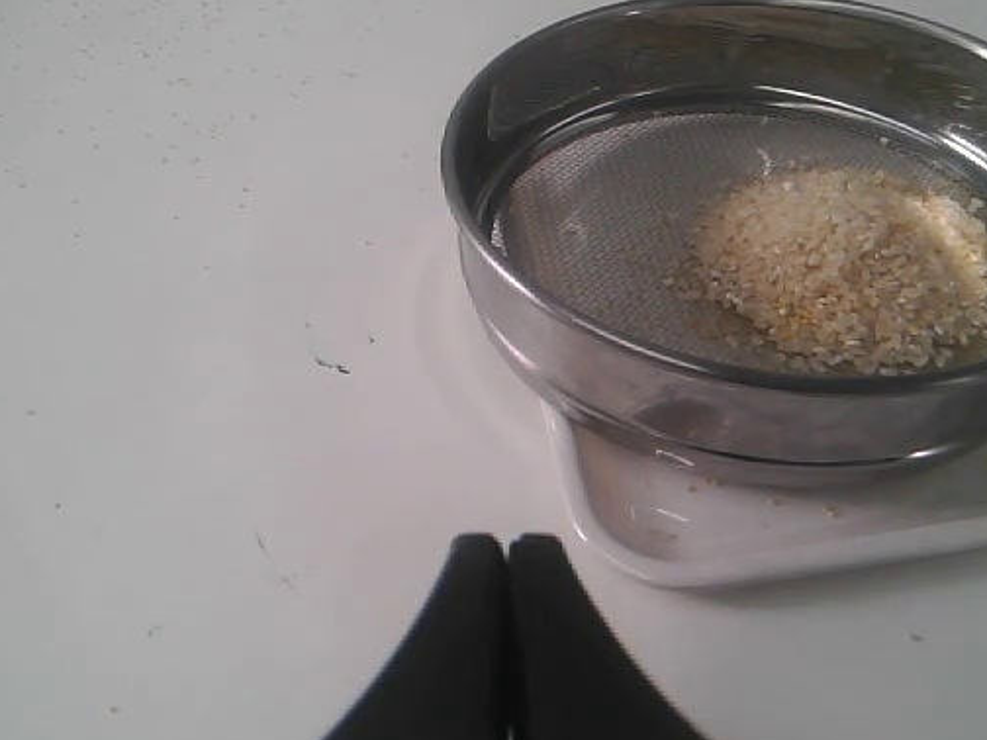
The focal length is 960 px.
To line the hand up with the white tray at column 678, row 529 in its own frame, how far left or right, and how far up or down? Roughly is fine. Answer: Right by 2 inches, down by 3 inches.
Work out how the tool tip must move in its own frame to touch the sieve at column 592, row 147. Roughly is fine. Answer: Right by 2 inches, up by 0 inches, forward by 11 inches.
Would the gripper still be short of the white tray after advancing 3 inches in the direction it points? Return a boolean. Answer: True
